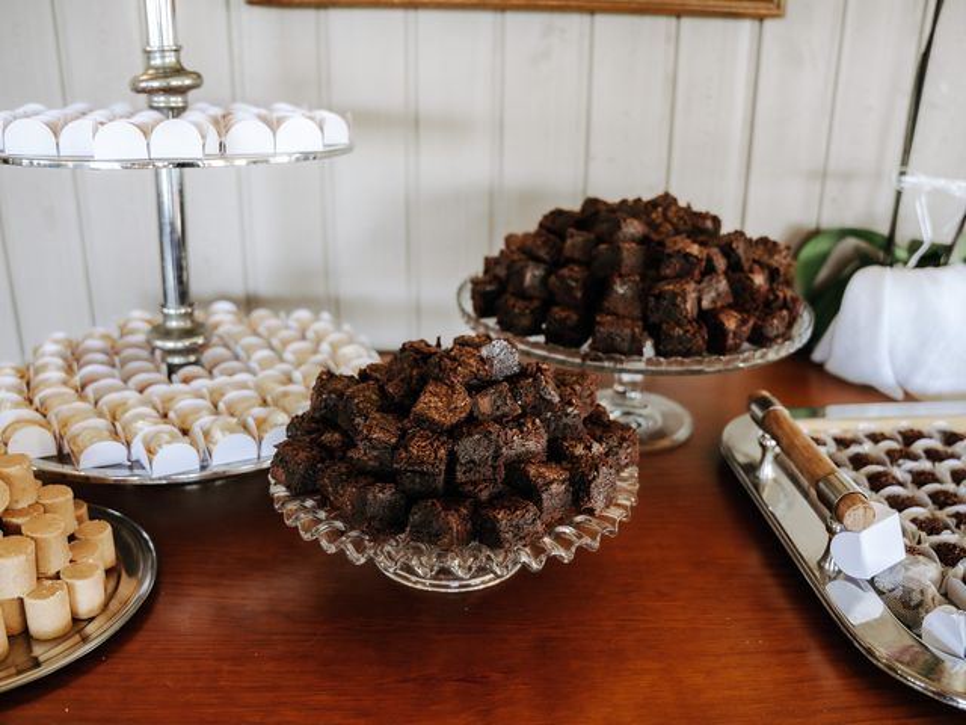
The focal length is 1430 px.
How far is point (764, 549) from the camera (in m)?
1.067
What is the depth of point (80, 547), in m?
0.958
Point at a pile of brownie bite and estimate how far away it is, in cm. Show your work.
Pixel: (456, 444)
Edge pixels: (278, 447), (634, 444)
Span in pixels = √((634 − 278)² + (447 − 444)²) = 356 px
Actual span ≈ 23.7 cm
Depth = focal length × actual span ÷ span in pixels = 1430 × 23.7 ÷ 356 = 95.2 cm
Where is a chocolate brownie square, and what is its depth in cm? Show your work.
Pixel: (441, 523)
Edge pixels: (408, 524), (471, 521)
Span in pixels = √((471 − 408)² + (524 − 521)²) = 63 px
Actual span ≈ 4.0 cm
Depth = focal length × actual span ÷ span in pixels = 1430 × 4.0 ÷ 63 = 90.8 cm
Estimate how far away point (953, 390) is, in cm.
138.3
